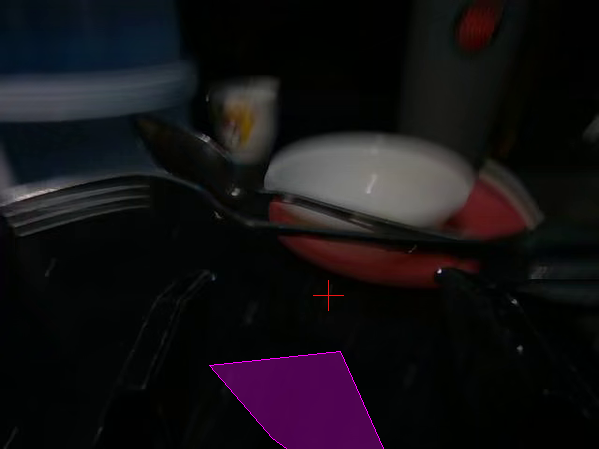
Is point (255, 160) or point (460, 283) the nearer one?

point (460, 283)

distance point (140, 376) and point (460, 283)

around 7.4 cm

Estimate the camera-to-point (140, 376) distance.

around 6.6 cm

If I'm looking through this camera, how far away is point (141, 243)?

around 30.4 cm

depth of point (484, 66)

around 38.8 cm

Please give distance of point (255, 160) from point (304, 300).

around 26.4 cm

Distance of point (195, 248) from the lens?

around 30.2 cm

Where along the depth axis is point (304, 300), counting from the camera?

around 25.6 cm

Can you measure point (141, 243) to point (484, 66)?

around 37.1 cm

